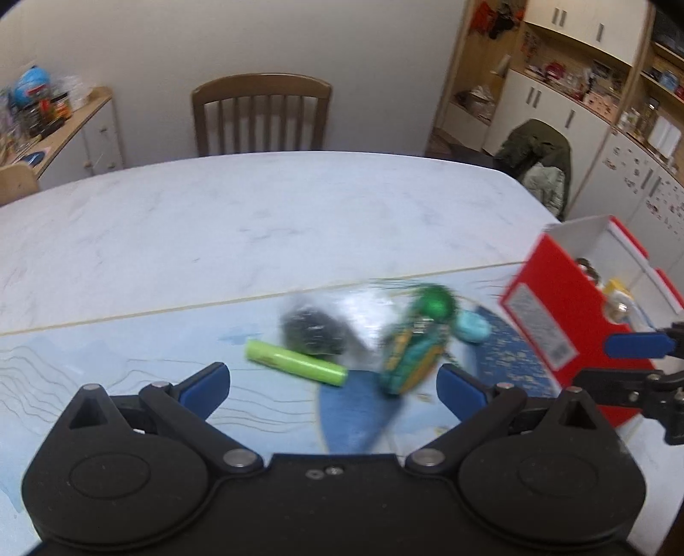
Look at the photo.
**Question:** How much farther than the lime-green tube at column 295, row 362 is pixel column 538, row 337 from the camera (metres)? No need to be exact.
**Answer:** about 0.05 meters

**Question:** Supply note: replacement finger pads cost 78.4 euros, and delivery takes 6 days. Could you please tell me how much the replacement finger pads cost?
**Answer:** 78.4 euros

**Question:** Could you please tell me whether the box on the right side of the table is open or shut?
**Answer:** It is open.

**Question:** how far away is the lime-green tube at column 295, row 362 from pixel column 234, row 107
Report lengths in metres. No need to be exact.
**Answer:** about 0.95 meters

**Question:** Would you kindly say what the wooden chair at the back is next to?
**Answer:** The wooden chair is next to the far edge of the table.

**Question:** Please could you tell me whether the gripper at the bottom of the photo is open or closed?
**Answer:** It is open.

**Question:** Need depth of the green tasselled pouch at column 417, row 342 from the camera. Report lengths in metres. No need to be exact.
**Answer:** about 0.23 meters

